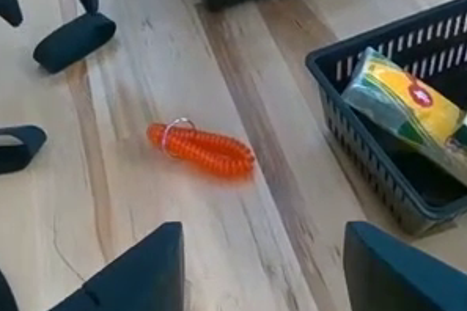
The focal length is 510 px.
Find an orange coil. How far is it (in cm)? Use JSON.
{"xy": [217, 153], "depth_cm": 30.0}
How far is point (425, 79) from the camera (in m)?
0.322
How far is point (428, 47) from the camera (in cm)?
30.6
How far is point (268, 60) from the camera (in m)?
0.354
